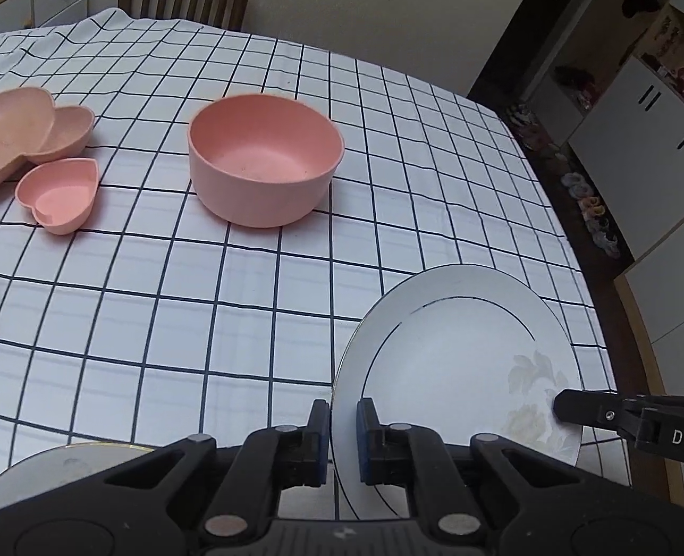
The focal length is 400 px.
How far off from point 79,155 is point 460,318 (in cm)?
33.0

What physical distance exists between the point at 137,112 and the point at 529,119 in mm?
2810

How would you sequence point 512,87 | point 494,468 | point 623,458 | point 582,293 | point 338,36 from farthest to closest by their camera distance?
point 512,87, point 338,36, point 582,293, point 623,458, point 494,468

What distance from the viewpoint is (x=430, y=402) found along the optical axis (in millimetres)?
179

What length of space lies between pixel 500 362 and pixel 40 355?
0.269 meters

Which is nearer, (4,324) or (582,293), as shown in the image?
(4,324)

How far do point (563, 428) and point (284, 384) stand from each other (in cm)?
16.6

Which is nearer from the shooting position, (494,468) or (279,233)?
(494,468)

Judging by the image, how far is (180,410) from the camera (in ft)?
0.660

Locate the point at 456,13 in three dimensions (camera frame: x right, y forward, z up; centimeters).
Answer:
(34.6, 98.8, 82.3)

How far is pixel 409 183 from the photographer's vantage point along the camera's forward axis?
377mm

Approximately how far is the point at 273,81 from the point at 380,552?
472 mm

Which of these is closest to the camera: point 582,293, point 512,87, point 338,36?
point 582,293

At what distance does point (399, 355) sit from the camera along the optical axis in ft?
0.594

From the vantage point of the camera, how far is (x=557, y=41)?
2.253 metres

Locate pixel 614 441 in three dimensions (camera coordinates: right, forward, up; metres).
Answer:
(0.248, 0.274, -0.142)

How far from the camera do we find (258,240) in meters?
0.285

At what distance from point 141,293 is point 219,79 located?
0.289m

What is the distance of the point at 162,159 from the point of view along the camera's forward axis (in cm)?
30.5

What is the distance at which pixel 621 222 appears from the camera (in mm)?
1786

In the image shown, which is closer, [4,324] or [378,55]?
[4,324]

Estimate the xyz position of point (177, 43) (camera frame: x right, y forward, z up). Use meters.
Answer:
(-0.216, 0.432, 0.318)

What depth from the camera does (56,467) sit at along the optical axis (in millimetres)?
135
